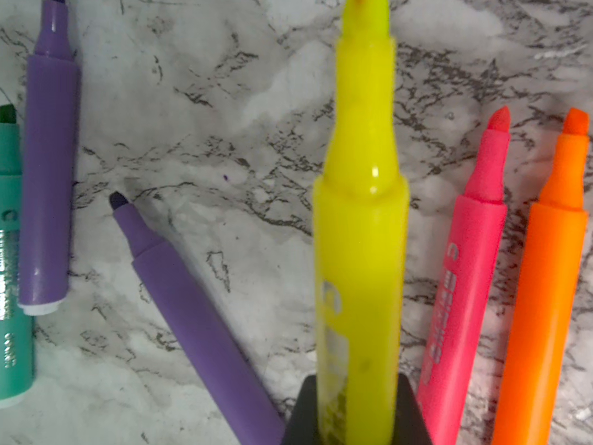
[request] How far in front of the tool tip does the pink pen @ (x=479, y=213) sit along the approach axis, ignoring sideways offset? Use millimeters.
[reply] 30 millimeters
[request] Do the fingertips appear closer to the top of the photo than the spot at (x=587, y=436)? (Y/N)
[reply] Y
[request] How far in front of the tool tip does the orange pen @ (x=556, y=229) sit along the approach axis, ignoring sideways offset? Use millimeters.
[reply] 24 millimeters
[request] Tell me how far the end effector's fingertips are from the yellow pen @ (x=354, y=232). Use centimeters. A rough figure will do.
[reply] 6 centimeters
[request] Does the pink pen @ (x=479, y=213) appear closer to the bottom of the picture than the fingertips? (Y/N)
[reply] N
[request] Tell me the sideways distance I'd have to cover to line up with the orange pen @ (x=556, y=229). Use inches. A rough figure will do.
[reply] 2 inches to the right
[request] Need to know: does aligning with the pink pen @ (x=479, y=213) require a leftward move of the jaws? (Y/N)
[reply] N
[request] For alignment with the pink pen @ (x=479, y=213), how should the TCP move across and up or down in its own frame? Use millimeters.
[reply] 38 millimeters to the right and 32 millimeters up
